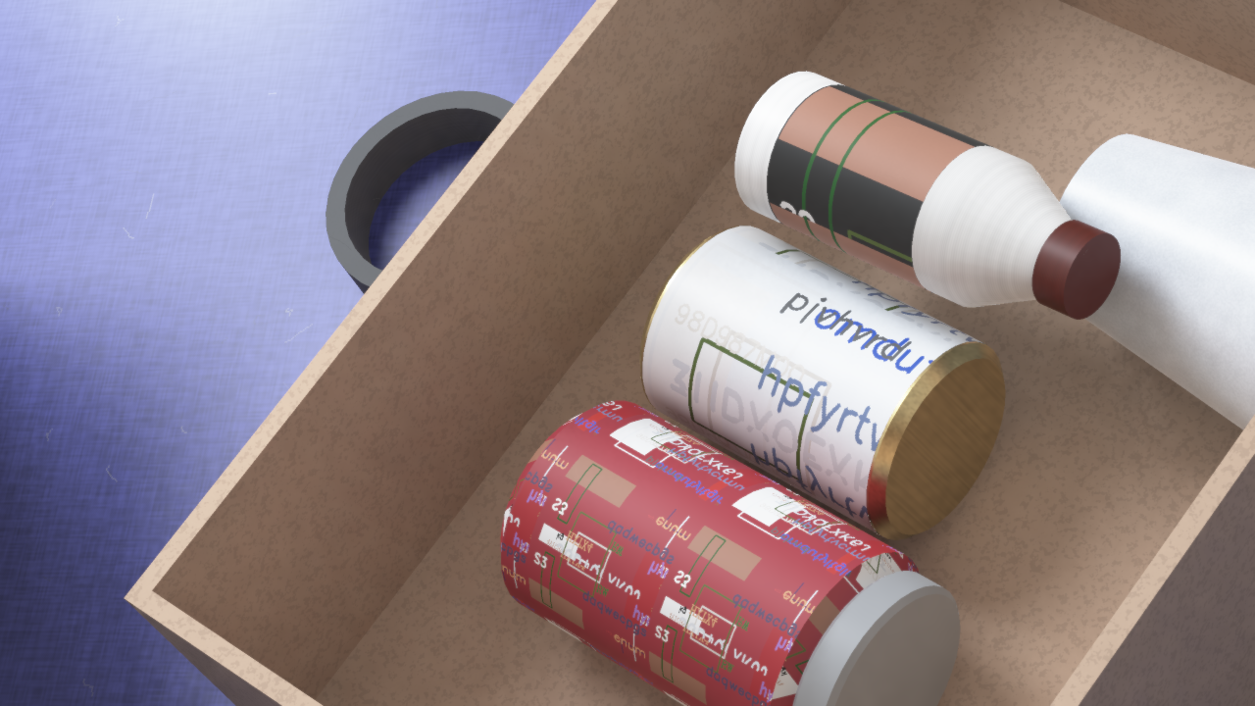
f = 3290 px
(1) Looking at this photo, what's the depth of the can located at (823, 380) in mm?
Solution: The can located at (823, 380) sits about 1102 mm away.
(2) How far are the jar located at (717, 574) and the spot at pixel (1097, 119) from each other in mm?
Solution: 252 mm
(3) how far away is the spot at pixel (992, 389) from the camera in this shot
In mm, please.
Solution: Looks like 1124 mm.
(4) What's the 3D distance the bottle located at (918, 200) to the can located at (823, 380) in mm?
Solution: roughly 69 mm
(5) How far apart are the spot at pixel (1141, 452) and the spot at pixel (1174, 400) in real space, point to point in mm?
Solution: They're about 22 mm apart.
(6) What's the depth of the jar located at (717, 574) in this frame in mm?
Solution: About 1070 mm from the camera.
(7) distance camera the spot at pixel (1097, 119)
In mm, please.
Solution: The depth is 1206 mm.
